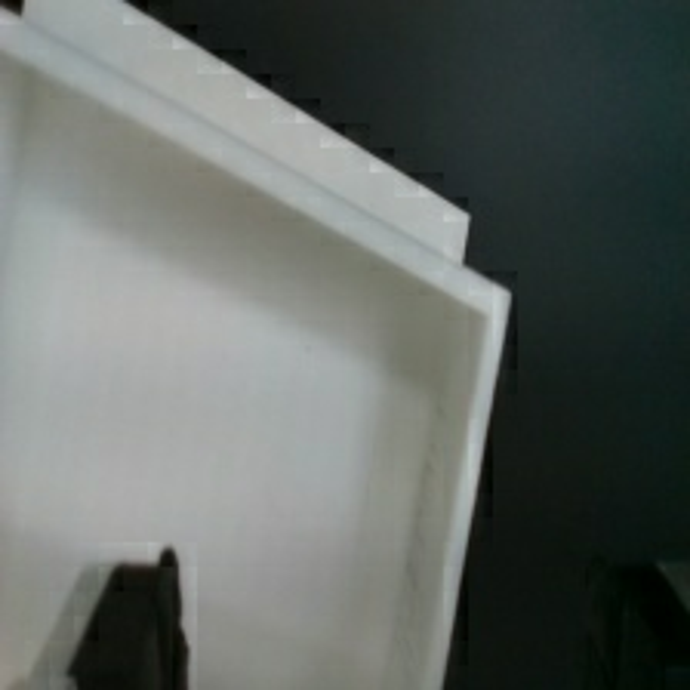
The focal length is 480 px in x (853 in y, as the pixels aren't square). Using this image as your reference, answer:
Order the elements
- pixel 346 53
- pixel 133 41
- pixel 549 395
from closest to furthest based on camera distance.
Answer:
pixel 133 41 < pixel 346 53 < pixel 549 395

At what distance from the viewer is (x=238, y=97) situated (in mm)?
182

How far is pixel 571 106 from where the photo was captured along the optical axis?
0.768 feet

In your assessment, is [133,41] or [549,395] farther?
[549,395]

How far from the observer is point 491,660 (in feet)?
0.80

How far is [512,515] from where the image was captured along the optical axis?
241mm

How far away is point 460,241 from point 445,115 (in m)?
0.04

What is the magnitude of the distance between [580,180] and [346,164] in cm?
12.3

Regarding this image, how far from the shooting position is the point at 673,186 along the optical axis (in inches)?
9.63

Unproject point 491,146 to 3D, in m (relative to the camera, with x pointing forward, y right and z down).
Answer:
(0.229, 0.066, -0.051)

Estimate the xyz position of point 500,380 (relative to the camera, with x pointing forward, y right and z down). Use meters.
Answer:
(0.236, 0.073, 0.011)

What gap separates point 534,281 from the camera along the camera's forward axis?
0.24 m

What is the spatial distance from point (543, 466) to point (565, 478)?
0.01 metres

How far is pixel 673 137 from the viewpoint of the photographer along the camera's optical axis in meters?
0.24

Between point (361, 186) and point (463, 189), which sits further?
point (463, 189)

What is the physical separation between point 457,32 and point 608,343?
0.377 feet

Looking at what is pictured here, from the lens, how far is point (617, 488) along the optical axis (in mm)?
249

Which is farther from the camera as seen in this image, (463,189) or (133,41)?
(463,189)

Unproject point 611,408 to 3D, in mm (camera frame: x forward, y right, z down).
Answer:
(246, 132, 19)

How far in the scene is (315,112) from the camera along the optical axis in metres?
0.21

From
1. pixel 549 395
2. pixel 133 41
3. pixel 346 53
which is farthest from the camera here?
pixel 549 395

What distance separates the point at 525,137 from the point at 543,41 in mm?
26

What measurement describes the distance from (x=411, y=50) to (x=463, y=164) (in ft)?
0.12
